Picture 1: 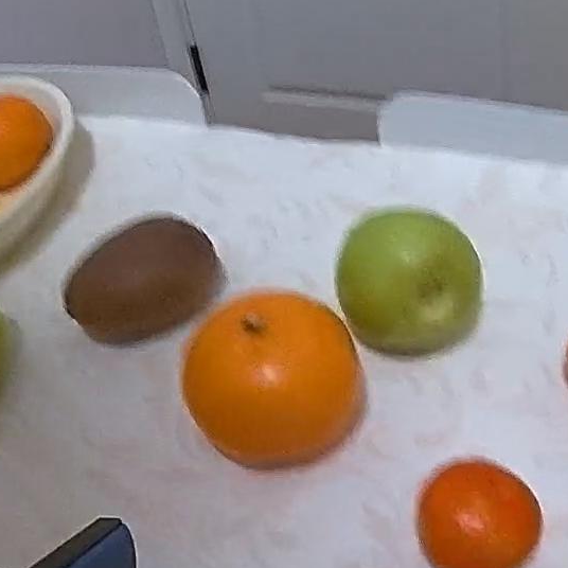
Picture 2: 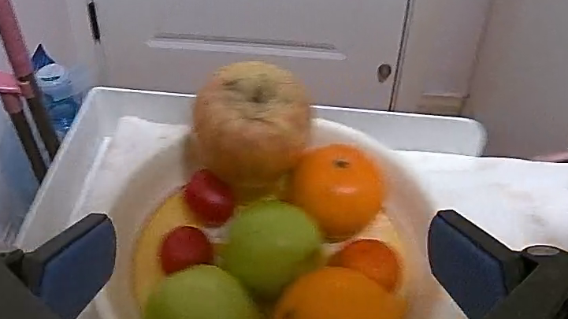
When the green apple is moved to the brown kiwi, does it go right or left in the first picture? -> left
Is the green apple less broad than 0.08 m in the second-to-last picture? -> Yes
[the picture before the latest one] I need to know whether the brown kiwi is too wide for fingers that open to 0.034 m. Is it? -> Yes
